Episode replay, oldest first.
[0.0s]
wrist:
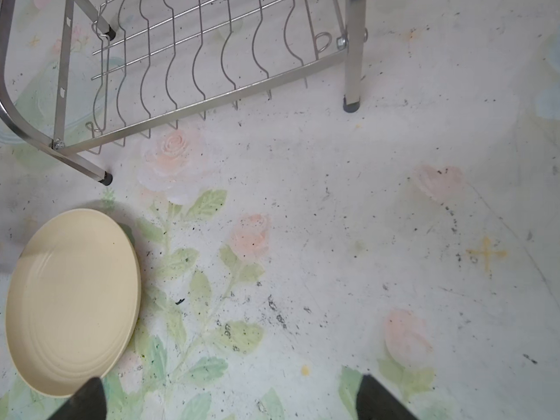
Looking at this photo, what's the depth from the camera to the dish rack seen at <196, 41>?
38.7 cm.
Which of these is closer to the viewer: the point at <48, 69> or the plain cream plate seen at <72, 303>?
The plain cream plate seen at <72, 303>.
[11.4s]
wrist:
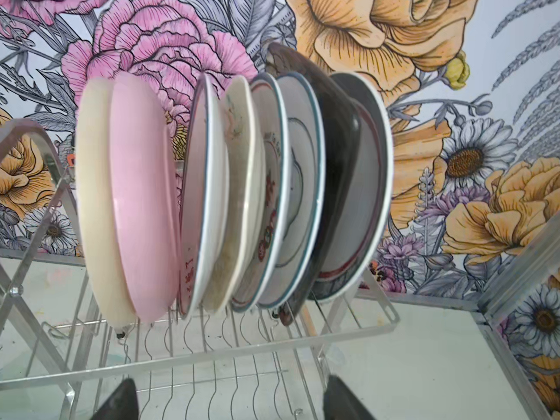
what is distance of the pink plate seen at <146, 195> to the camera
16.6 cm.
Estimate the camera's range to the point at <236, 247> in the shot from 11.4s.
18.4 cm.
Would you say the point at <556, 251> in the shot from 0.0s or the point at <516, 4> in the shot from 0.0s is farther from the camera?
The point at <516, 4> in the shot from 0.0s.
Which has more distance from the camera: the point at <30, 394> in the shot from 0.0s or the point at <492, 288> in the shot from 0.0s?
The point at <30, 394> in the shot from 0.0s.
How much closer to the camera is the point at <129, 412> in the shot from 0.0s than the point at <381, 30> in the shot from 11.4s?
15.8 cm.
